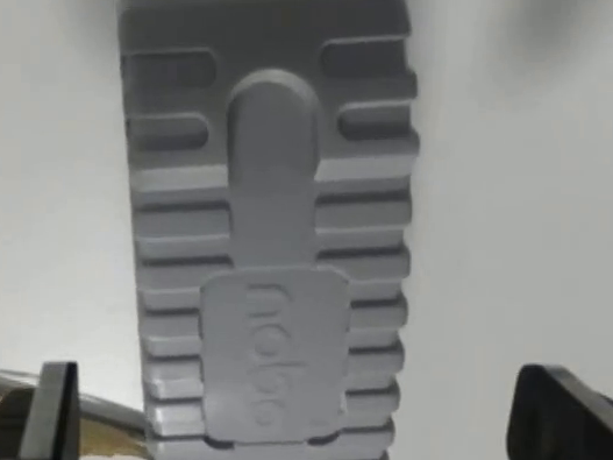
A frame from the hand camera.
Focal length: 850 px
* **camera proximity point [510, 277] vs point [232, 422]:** Point [232, 422]
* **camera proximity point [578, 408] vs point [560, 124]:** Point [578, 408]
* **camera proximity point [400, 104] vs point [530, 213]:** Point [400, 104]
